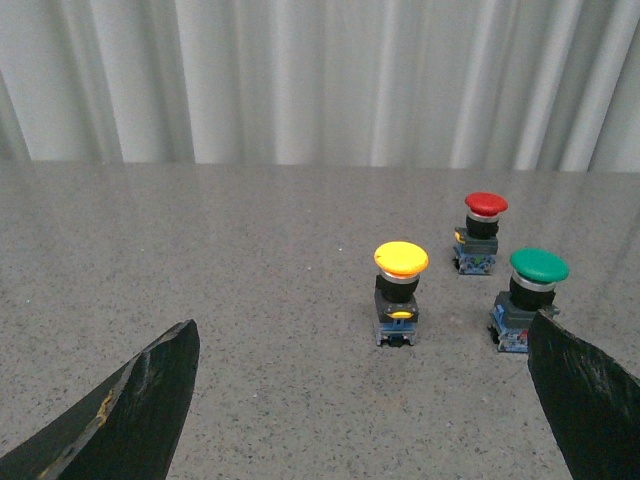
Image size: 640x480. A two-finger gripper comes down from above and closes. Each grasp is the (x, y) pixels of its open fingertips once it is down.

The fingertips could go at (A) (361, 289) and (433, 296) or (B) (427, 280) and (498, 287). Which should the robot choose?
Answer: A

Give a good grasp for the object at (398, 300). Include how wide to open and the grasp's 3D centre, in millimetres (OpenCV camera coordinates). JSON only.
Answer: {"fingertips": [[358, 283], [438, 294]], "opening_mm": 59, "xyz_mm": [58, 32, 299]}

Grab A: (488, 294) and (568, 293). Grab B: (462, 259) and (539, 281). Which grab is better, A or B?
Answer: A

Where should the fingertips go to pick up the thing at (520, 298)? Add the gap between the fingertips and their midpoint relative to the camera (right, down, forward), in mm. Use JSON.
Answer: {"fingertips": [[487, 282], [574, 309]], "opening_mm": 59, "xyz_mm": [152, 36, 288]}

